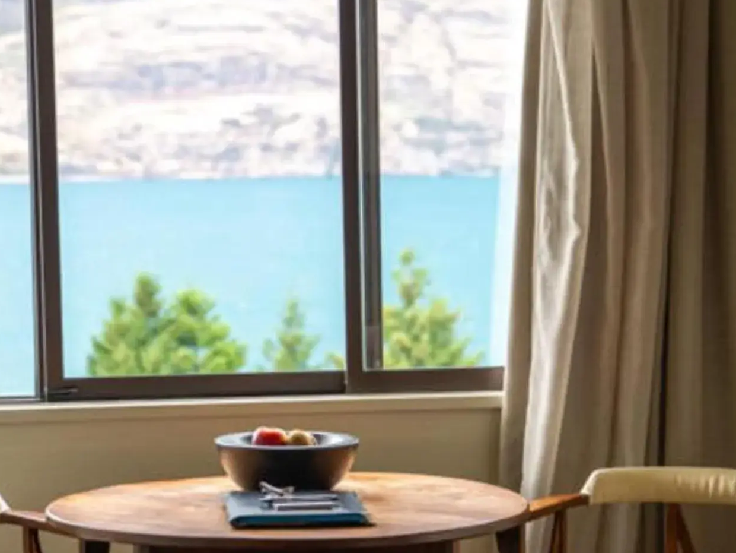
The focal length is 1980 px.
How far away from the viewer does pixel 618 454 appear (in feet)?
13.8

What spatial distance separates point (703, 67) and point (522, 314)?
2.15 ft

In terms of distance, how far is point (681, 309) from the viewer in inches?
165

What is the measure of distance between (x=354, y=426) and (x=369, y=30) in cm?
87

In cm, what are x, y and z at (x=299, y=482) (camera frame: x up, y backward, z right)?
(-40, -382, -13)

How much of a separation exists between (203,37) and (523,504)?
1.31m

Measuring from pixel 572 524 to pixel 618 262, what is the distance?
57 centimetres

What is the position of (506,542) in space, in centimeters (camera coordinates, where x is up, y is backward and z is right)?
(-52, -383, 27)

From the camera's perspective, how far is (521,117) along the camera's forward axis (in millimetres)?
4275

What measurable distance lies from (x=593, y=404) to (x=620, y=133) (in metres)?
0.58

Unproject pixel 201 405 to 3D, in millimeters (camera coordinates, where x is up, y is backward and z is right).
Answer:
(-279, -4287, -361)

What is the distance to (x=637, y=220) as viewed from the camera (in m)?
4.18

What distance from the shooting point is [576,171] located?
4169mm

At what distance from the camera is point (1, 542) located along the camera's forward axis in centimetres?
424

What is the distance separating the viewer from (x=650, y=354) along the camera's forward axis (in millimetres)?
4171

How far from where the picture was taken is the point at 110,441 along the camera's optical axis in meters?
4.28

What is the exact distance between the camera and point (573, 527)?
4192mm

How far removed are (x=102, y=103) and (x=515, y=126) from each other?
0.90 m

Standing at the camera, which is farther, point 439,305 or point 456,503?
point 439,305
